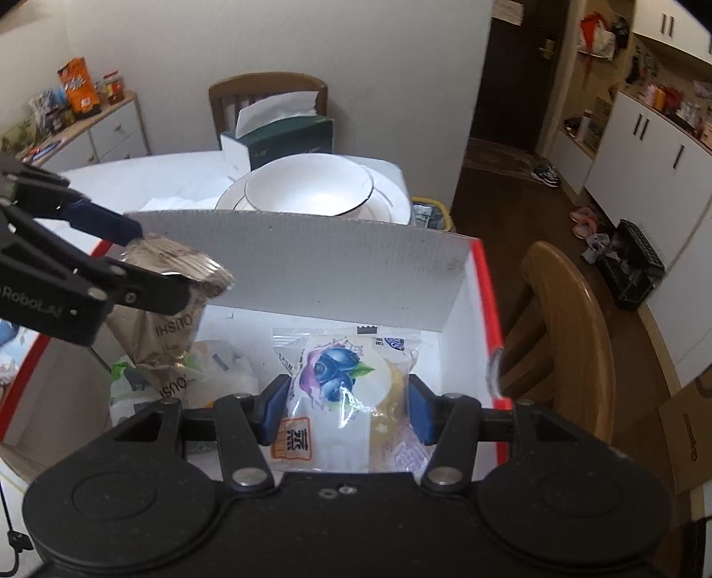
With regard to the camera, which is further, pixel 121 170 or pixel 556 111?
pixel 556 111

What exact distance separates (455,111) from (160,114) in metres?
1.112

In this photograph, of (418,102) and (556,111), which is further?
(556,111)

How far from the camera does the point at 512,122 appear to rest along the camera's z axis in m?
2.233

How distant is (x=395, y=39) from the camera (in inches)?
31.12

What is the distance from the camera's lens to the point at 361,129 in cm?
105.6

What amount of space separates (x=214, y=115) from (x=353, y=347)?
1.201 m

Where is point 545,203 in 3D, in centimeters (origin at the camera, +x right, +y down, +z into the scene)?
(133.2, -68.4, 190.2)

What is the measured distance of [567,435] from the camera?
6.5 cm

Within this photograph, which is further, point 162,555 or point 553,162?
point 553,162

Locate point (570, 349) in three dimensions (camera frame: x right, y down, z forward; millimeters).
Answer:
(227, 47, 285)

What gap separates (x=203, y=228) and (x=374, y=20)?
3.241ft

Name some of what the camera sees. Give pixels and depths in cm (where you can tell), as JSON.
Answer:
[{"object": "foil bag", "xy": [165, 320]}, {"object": "box", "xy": [338, 271], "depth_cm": 24.5}, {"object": "clear blueberry pastry packet", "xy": [343, 391]}, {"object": "wooden chair", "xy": [565, 320], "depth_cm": 30.5}]

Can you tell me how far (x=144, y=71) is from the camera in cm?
83.6

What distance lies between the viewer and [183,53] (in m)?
0.805

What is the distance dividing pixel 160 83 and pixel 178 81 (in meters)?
0.084

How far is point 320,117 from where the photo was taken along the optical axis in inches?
16.87

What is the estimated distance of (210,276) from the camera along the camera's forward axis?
0.145 metres
